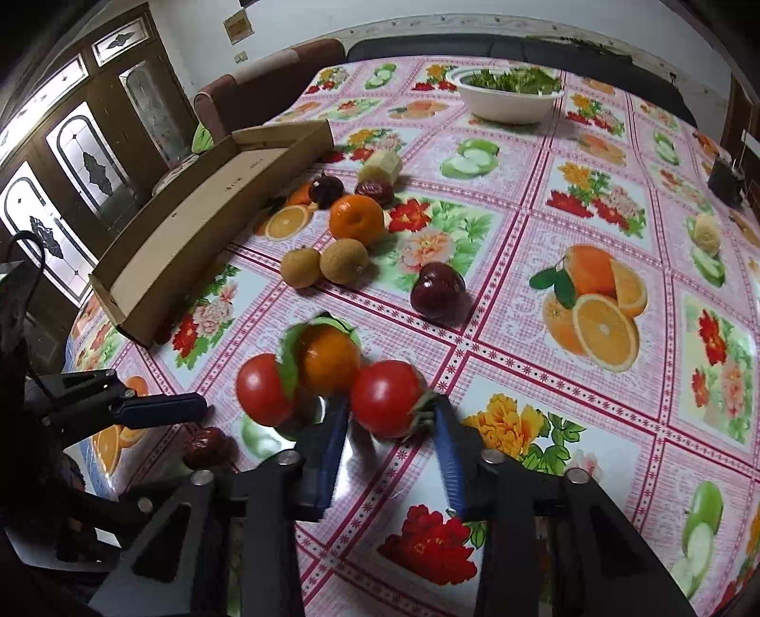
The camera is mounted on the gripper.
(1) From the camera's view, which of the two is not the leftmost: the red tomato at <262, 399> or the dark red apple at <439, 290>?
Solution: The dark red apple
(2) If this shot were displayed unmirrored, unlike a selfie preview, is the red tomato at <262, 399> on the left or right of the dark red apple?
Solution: Left
